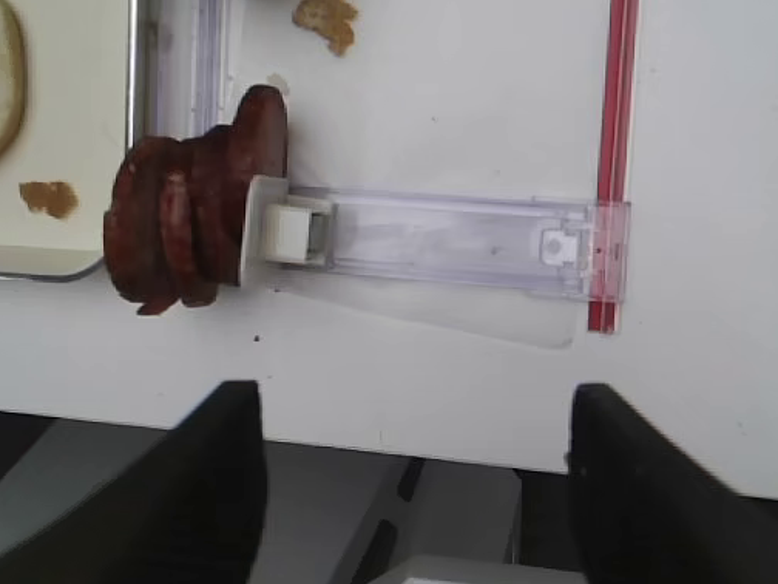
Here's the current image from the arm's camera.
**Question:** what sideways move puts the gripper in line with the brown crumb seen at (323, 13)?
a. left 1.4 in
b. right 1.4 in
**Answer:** a

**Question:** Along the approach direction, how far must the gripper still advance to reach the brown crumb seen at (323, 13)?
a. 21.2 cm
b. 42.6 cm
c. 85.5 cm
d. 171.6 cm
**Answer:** a

